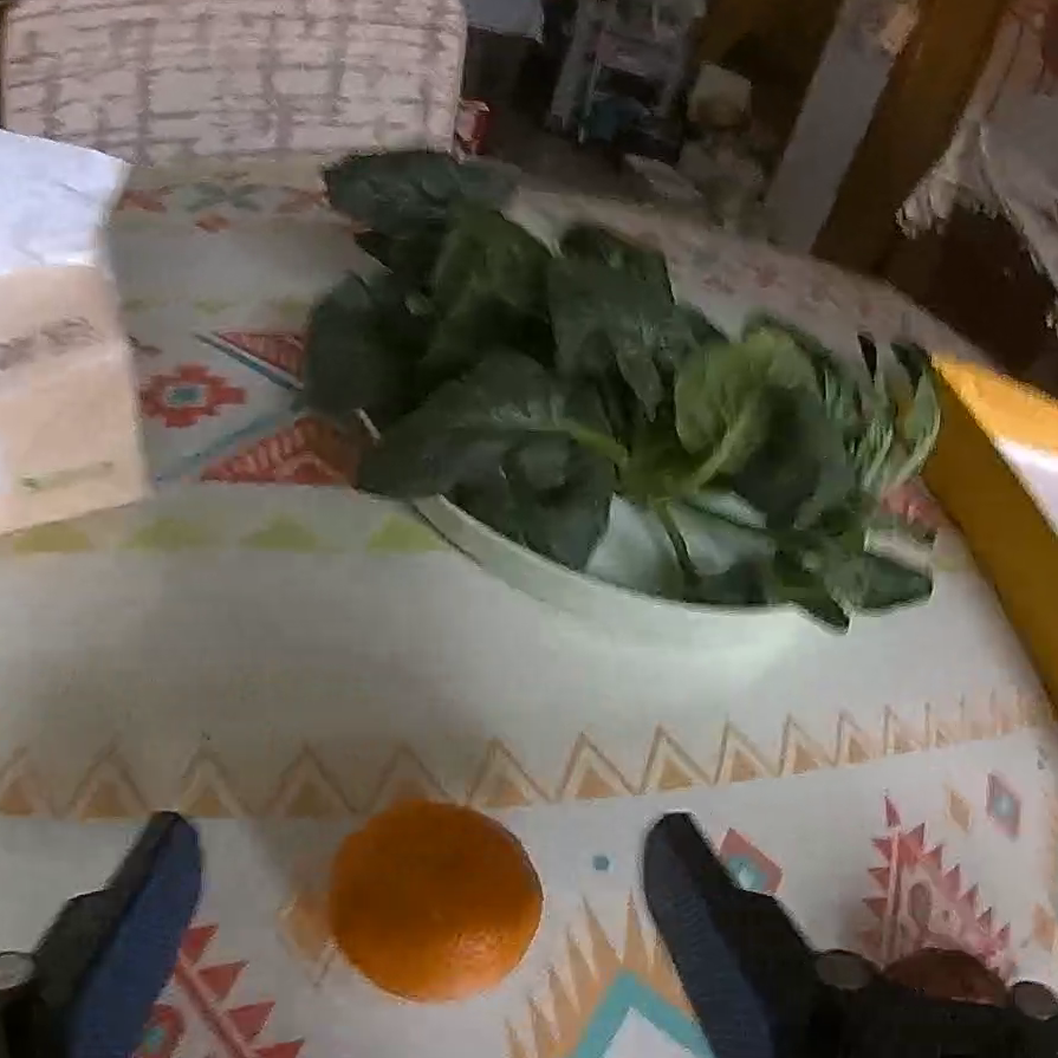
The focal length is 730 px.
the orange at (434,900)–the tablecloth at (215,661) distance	7.9 centimeters
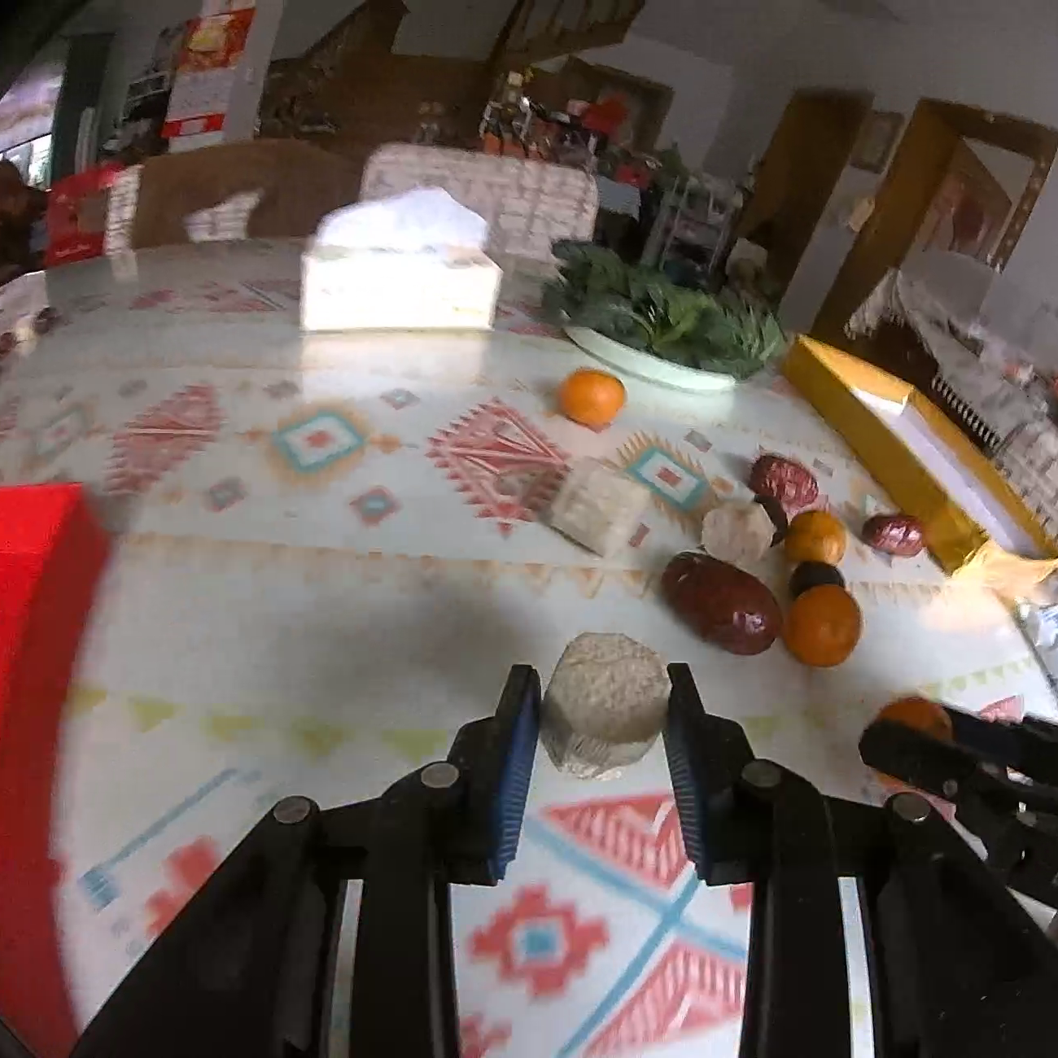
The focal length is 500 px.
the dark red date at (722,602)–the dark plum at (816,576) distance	6.5 centimeters
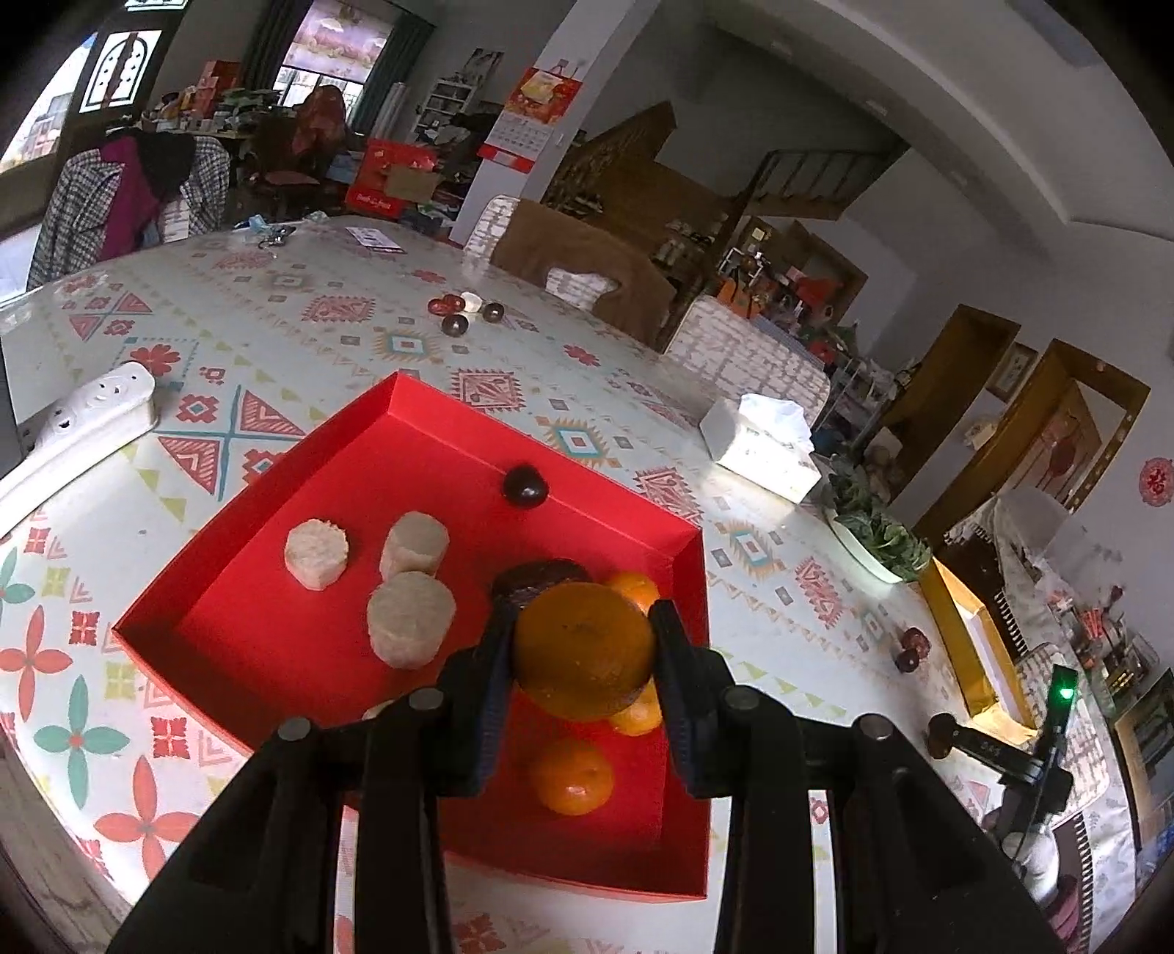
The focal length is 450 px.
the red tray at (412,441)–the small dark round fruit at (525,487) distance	8.1 centimeters
